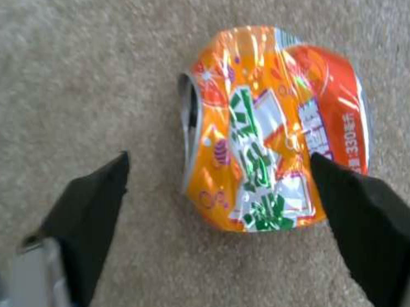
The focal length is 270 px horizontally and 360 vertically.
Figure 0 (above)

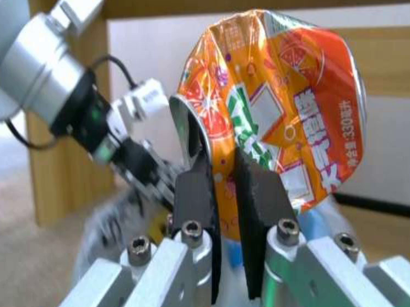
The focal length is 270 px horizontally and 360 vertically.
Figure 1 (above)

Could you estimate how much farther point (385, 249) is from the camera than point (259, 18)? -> 581 mm
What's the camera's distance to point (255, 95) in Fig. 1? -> 152 mm
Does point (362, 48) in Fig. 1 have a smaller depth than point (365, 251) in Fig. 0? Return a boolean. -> false
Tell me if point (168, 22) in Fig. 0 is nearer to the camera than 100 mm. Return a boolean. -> false
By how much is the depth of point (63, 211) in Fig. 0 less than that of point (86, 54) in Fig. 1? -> 878 mm
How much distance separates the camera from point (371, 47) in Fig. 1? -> 506 mm
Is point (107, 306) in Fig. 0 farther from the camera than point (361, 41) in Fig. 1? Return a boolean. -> false
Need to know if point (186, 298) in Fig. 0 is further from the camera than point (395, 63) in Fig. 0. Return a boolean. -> false
